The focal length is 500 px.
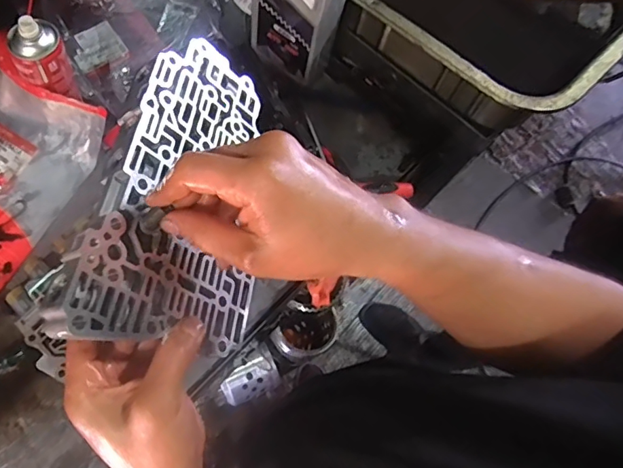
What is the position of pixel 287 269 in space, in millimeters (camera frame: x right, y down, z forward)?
(-16, 19, 282)

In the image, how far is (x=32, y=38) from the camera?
0.53 m

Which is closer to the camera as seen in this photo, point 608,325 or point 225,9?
point 608,325

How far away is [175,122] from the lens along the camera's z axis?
0.34 meters

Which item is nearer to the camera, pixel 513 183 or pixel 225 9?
pixel 225 9

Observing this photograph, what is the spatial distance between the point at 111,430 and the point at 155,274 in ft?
0.31

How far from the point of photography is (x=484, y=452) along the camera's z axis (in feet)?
1.00

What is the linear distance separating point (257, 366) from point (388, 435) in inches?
37.08

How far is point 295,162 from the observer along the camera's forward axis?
0.893 feet

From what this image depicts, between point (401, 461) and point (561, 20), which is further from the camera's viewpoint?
point (561, 20)

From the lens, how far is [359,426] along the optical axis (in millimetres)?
367

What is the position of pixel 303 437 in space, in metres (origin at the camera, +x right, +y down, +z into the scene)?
(-0.011, 0.154, 0.396)

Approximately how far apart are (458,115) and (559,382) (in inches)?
16.89

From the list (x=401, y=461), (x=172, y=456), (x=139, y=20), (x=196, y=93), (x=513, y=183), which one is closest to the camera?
(x=172, y=456)

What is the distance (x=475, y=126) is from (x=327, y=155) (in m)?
0.19

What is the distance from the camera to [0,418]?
1.821 ft

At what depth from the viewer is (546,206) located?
1.65 metres

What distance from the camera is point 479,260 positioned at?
34.4 cm

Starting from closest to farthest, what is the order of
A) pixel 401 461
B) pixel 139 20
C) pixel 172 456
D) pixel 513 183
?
pixel 172 456 < pixel 401 461 < pixel 139 20 < pixel 513 183

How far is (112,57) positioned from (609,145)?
5.171ft

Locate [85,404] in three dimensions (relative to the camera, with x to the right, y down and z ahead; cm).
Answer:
(-13.6, 10.2, 28.3)

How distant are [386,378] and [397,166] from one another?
38.1 centimetres

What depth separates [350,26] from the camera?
0.70 metres
